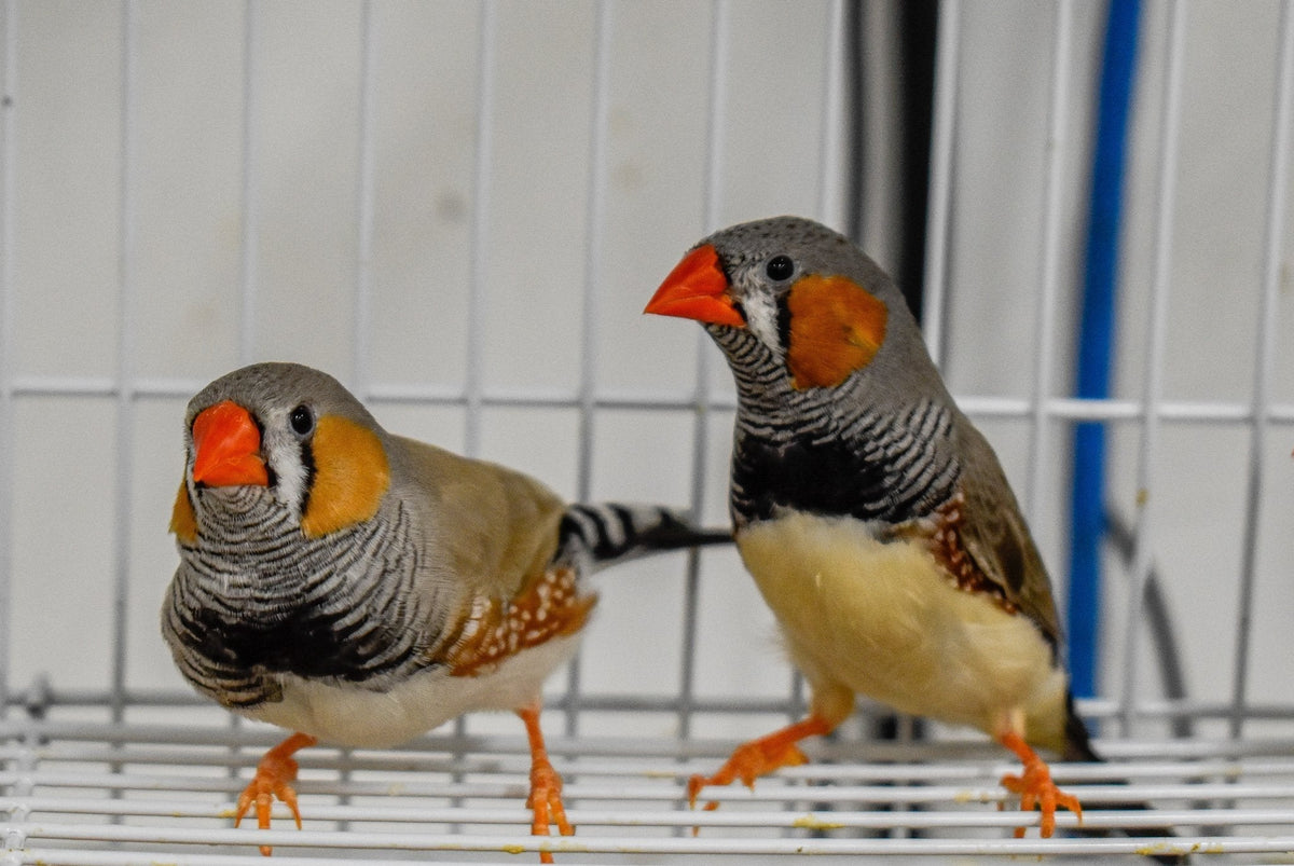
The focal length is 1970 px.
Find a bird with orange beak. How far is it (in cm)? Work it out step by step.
Pixel: (873, 506)
Edge pixels: (739, 227), (1018, 833)
Apparent span = √((1018 - 739)² + (833 - 227)²) = 667 px
True span ≈ 8.8 cm
Depth = focal length · true span / apparent span = 1970 · 8.8 / 667 = 26.0 cm
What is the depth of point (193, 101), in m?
0.32
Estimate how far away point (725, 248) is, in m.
0.25
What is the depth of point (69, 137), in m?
0.32
